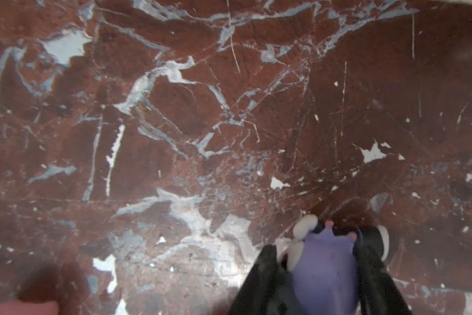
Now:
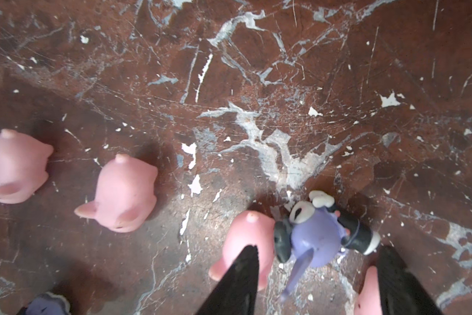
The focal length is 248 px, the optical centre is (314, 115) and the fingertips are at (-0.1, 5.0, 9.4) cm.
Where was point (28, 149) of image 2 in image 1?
out of view
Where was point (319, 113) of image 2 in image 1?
[284, 184]
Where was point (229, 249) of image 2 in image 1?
out of view
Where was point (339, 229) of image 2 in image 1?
out of view
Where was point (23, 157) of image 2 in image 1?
out of view
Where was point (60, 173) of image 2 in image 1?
out of view
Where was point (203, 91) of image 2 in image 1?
[117, 178]
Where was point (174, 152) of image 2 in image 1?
[82, 274]
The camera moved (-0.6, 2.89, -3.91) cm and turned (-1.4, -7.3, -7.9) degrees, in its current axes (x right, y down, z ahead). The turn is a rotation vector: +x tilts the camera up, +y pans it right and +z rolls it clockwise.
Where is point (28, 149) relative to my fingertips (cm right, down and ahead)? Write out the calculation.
In image 1: out of view, so can't triangulate
Depth by eye ~ 16.4 cm
Right of the camera ~ -19.0 cm
Down from the camera ~ 2.0 cm
From the fingertips = (right, down, depth) - fingertips = (-19.0, 2.0, 16.4) - (-0.1, 5.0, 9.4) = (-18.9, -3.0, 7.0) cm
If I closed now, would that point be between the fingertips? no
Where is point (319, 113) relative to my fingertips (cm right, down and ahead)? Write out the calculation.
In image 1: (284, 184)
Lens distortion: small
Without the rotation = (284, 184) rotated by (1.4, 7.3, 7.9) degrees = (307, 174)
Shift in y = 174 - 113 = 61 px
Pixels from centre = 174 - 115 = 59 px
Depth = (focal length * move down - pixels from centre * move ahead) / shift = (248 * 2.89 - 59 * (-3.91)) / 61 = (716.72 - (-230.69)) / 61 = 947.41 / 61 = 15.5 cm
Right of the camera = (x - centre x) * depth / focal length = (319 - 314) * 15.5 / 248 = 0.3 cm
Down from the camera = (y - centre y) * depth / focal length = (113 - 115) * 15.5 / 248 = -0.1 cm
From the fingertips = (right, down, depth) - fingertips = (0.3, -0.1, 15.5) - (-0.1, 5.0, 9.4) = (0.4, -5.1, 6.1) cm
If I closed now, would that point be between the fingertips? no
